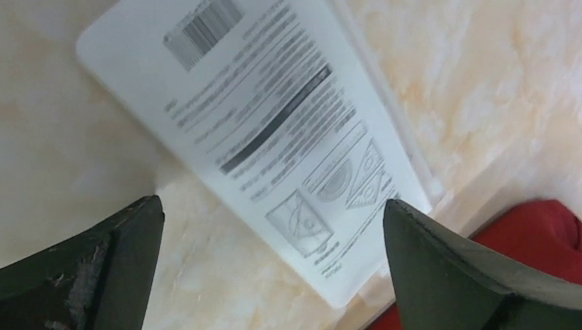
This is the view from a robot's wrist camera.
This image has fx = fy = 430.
Checking: how far is the spot at pixel (212,288) from my camera right now? A rough figure will do. Around 18cm.
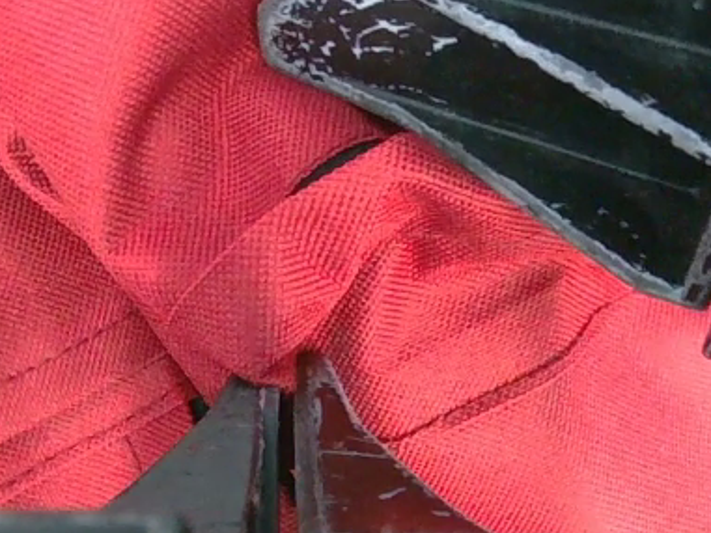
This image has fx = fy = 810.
Checking: how far is the spot at pixel (349,287) from my camera right now? A rough figure will do. Around 14cm.
